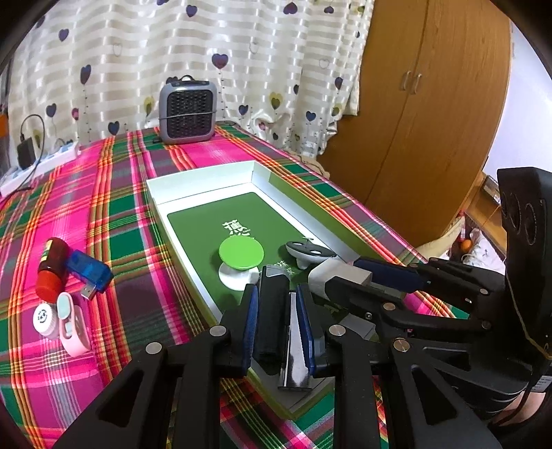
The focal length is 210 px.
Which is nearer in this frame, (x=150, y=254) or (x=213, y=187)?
(x=150, y=254)

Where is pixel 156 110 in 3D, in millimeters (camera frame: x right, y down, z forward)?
(-383, -401, 520)

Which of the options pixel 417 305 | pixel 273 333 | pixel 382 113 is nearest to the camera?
pixel 273 333

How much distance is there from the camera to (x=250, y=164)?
273mm

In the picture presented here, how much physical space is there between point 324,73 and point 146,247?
0.933 metres

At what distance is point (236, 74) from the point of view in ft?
1.973

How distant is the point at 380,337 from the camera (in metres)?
0.088

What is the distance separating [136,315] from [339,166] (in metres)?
1.069

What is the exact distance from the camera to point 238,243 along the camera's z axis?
161 mm

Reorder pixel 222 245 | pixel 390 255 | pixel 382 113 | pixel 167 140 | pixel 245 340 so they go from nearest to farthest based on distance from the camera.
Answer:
pixel 245 340 < pixel 222 245 < pixel 390 255 < pixel 167 140 < pixel 382 113

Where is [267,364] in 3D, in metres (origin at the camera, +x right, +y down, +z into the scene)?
(-0.005, 0.085, 0.121)

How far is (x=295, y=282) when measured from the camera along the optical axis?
0.180 metres

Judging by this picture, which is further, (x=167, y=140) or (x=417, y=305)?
(x=167, y=140)

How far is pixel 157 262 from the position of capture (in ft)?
0.552

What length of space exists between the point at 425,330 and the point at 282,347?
0.273 ft

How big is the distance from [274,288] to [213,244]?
84 mm

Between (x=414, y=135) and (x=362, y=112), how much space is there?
27.5 cm

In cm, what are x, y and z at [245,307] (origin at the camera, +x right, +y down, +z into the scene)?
(-1.4, 3.4, 9.6)

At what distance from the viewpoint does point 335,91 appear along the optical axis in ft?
2.520

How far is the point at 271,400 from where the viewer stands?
0.087 metres

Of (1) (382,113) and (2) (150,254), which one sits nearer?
(2) (150,254)

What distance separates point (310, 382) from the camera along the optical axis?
11.6cm

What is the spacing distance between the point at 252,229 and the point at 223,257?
77 mm
